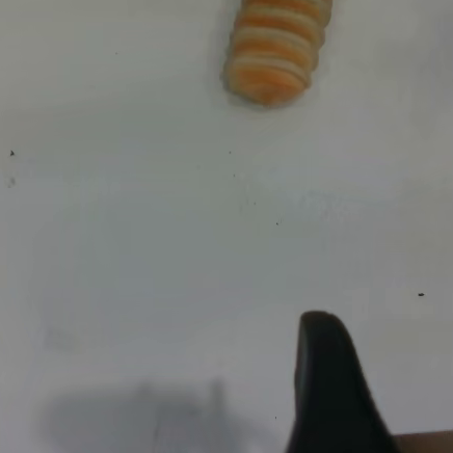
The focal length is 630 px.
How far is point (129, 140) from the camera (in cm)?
45.7
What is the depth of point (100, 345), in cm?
41.7
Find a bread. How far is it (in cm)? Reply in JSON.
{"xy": [282, 23], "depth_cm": 44.4}
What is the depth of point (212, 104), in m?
0.468
